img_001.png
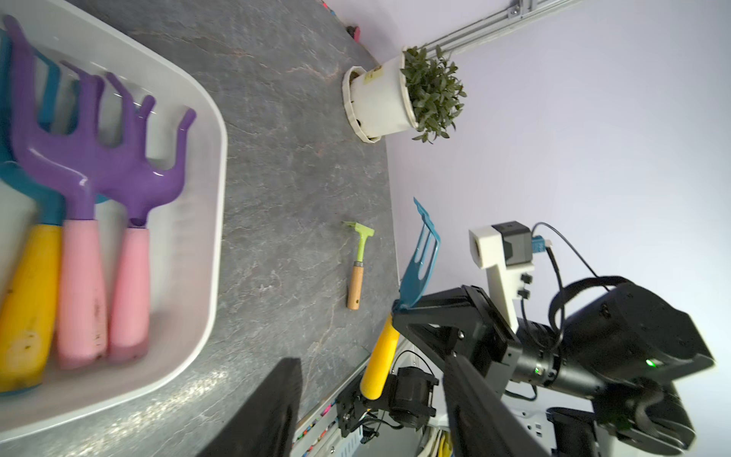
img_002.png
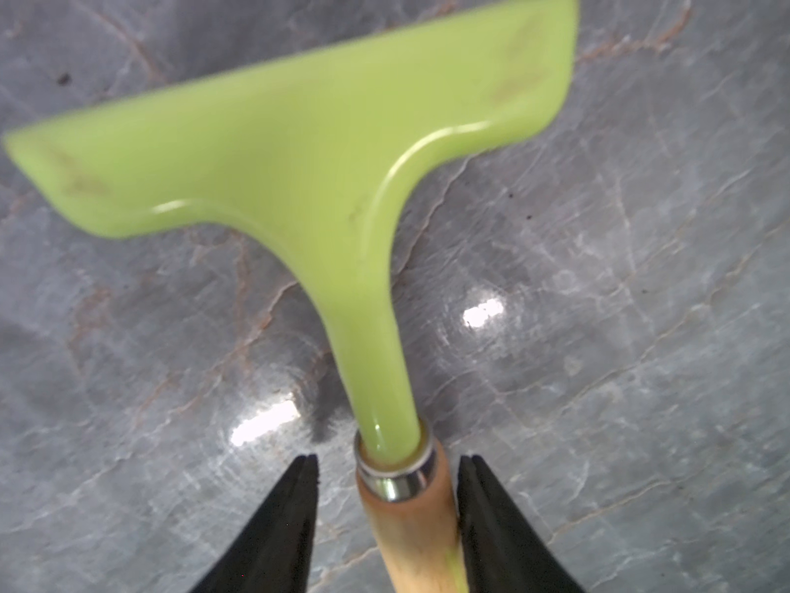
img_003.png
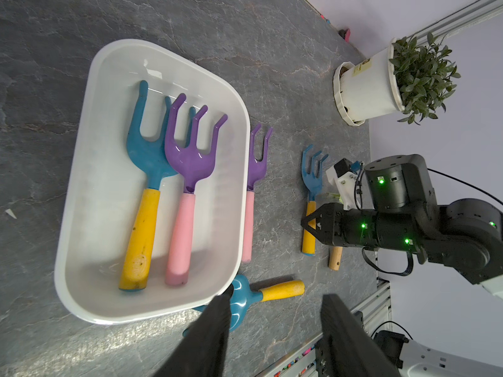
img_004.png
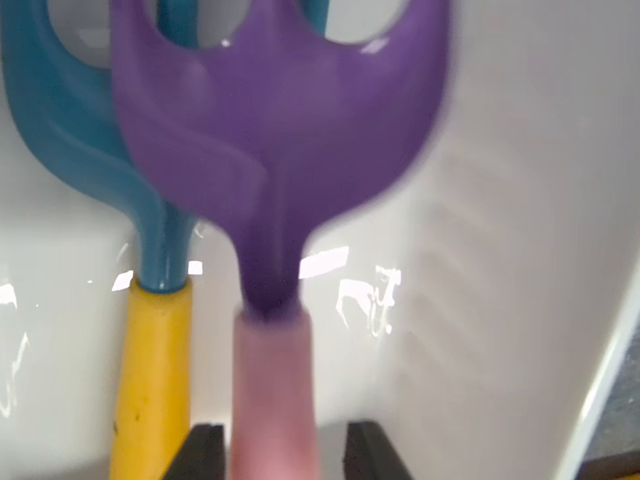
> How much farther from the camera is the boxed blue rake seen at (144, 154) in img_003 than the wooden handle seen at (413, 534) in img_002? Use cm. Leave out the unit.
16.3
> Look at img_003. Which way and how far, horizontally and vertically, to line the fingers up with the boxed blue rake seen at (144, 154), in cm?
left: 14.5, then up: 1.0
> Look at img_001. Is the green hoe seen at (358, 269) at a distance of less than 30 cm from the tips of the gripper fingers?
No
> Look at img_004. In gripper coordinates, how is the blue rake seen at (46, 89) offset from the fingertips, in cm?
left: 4.9, then up: 6.3, then forward: 3.2
